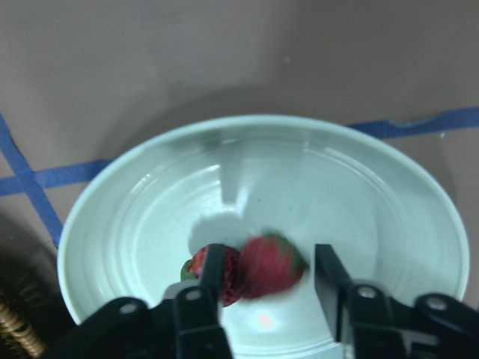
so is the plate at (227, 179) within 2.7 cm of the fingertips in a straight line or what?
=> no
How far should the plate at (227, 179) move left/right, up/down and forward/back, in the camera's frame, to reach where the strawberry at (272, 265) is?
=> 2.0 cm right / 3.9 cm down / 0.1 cm forward
